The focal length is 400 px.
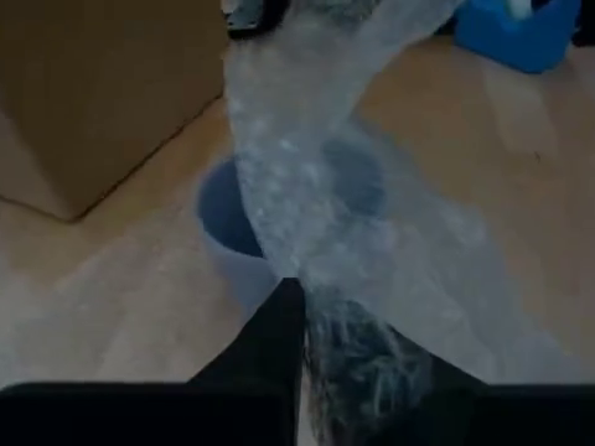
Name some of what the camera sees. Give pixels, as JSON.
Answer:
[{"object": "wrap", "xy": [355, 223]}, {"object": "mug", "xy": [237, 236]}]

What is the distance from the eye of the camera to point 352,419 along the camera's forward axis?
0.230ft

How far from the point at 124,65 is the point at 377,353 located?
34.9 centimetres

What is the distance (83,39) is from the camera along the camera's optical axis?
0.959ft

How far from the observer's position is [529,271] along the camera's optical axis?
0.258 metres

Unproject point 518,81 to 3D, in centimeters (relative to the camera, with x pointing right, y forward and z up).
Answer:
(22.3, 42.4, 14.4)

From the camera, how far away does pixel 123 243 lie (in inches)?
12.11

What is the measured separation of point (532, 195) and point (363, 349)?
0.290 metres

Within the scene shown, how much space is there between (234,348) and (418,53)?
0.503m

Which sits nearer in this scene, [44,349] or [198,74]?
[44,349]

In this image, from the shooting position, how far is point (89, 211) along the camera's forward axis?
0.339 meters

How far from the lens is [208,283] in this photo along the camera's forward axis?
0.273 meters

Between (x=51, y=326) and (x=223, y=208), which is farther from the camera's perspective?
(x=51, y=326)

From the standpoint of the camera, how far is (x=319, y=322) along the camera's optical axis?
3.49 inches

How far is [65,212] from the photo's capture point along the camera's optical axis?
319 millimetres

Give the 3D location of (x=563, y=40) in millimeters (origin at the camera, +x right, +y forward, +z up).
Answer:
(262, 417, 181)

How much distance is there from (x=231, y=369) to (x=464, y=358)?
18.0 centimetres

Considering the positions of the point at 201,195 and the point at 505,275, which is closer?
the point at 201,195
